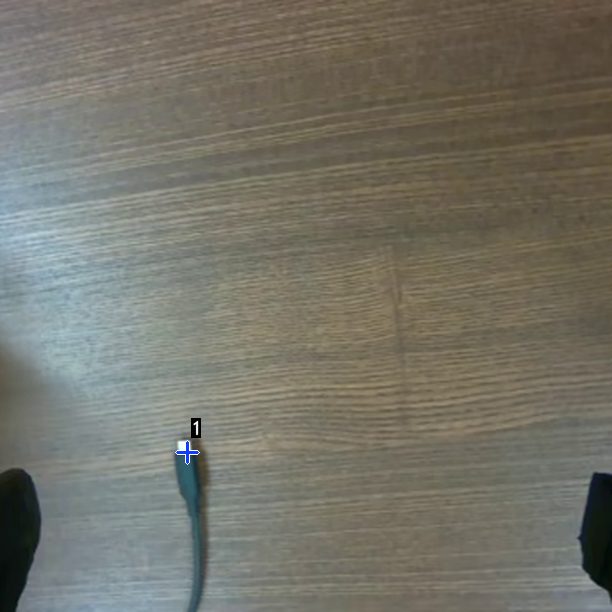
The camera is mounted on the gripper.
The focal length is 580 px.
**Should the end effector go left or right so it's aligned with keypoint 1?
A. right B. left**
B.

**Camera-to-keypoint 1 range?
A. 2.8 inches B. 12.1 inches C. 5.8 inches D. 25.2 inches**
B.

